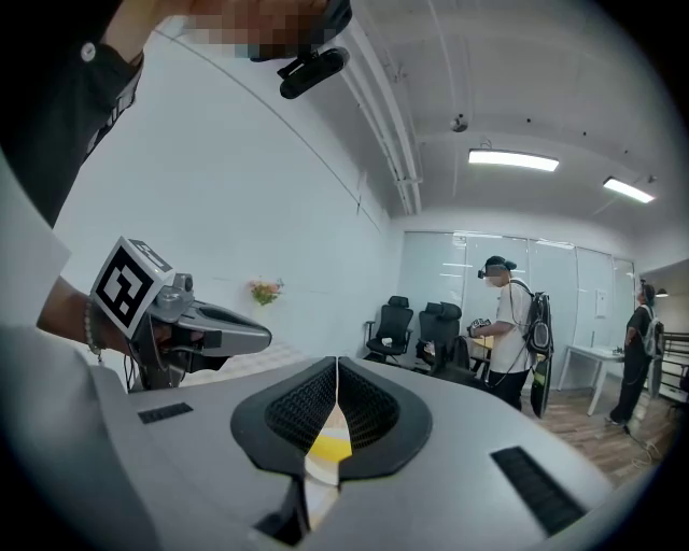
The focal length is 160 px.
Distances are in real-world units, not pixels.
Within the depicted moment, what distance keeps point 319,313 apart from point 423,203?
8.664 feet

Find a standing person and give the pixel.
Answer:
(508, 322)

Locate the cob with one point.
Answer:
(327, 440)

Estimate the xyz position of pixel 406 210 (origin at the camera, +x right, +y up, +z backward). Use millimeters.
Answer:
(1111, 1122, -2639)

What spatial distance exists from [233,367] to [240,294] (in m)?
0.40

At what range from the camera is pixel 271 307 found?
956mm

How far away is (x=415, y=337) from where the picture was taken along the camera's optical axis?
235.4cm

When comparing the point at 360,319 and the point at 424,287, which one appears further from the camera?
the point at 424,287

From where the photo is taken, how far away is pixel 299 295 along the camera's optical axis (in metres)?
1.16

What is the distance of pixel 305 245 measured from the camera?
1.15m

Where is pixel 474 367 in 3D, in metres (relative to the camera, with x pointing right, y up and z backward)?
(1.280, -0.913, -1.199)

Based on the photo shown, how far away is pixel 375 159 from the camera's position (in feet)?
6.79

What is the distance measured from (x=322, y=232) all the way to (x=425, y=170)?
2596 mm

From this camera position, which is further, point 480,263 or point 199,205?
point 480,263

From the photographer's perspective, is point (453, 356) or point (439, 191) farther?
point (439, 191)

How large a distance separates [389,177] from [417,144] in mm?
922

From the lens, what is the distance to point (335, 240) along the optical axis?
1.46m

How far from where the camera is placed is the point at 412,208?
2.61 m

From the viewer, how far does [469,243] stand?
2.22 metres
